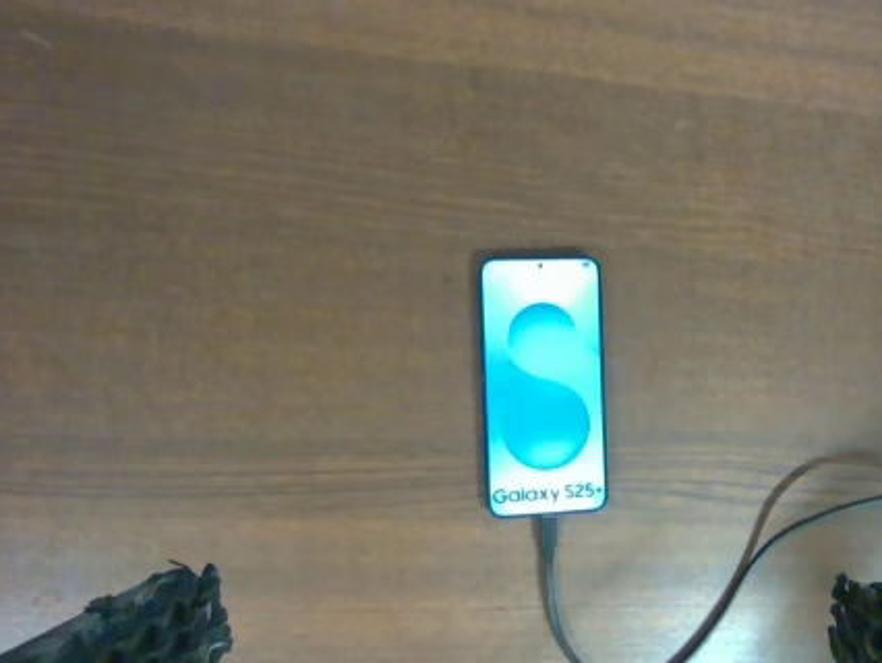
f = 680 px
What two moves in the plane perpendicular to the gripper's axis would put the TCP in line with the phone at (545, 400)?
0.1 centimeters right, 12.6 centimeters down

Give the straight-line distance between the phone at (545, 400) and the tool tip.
roughly 32.1 centimeters

